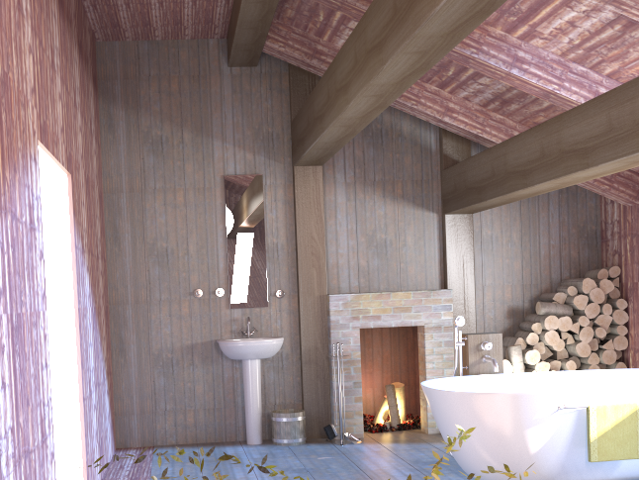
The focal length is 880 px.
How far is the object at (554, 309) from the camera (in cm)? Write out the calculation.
Opposite edges: (535, 307), (573, 311)
Actual span ~ 33.9 cm
Apparent span = sqrt((573 - 535)**2 + (311 - 307)**2) = 38 px
Distance from the camera = focal length * actual span / apparent span = 880 * 33.9 / 38 = 785.1 cm
